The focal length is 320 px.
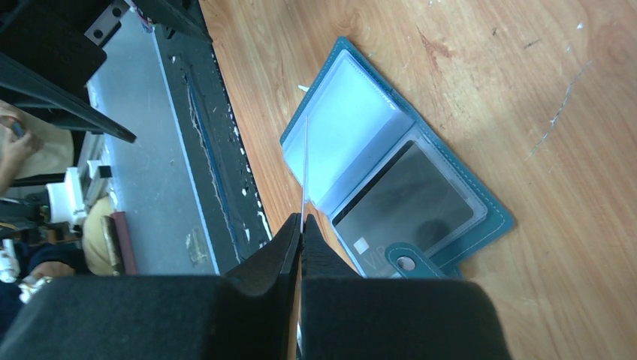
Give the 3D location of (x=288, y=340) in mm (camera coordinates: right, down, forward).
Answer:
(-5, 30, 60)

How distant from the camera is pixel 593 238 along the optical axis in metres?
0.14

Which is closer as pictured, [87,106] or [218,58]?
[87,106]

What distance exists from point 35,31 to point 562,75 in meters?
0.28

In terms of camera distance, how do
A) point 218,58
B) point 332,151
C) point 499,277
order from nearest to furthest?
point 499,277, point 332,151, point 218,58

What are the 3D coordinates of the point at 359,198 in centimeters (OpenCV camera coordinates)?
(2.9, 1.3, 21.4)

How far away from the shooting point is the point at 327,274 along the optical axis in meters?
0.08

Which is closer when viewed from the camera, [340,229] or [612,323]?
[612,323]

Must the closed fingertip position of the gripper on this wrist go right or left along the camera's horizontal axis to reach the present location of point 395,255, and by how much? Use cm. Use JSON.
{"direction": "right", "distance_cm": 4.8}

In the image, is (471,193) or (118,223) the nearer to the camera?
(471,193)

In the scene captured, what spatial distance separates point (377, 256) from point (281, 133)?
13.7 cm

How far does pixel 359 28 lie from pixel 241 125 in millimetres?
161

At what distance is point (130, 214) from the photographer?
638mm

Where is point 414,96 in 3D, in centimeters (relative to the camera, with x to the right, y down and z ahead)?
(5.9, -4.9, 19.1)

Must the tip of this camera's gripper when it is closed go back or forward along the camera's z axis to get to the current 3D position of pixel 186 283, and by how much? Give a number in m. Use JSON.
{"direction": "back", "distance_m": 0.116}

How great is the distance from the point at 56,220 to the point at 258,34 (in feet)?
2.99

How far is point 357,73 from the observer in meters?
0.20

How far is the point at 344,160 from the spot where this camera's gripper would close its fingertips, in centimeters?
8.1

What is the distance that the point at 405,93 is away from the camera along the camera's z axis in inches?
7.70

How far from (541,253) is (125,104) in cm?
66.5

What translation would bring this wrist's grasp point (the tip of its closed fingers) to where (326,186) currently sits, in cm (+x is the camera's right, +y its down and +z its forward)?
(1.4, -1.4, 8.3)

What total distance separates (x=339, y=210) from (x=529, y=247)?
0.371 ft

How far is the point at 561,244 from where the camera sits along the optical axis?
146 millimetres

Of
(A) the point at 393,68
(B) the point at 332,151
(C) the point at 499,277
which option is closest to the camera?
(C) the point at 499,277

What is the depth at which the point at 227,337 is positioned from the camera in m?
0.04

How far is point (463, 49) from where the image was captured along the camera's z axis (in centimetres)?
16.9

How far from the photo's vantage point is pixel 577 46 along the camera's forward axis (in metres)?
0.14
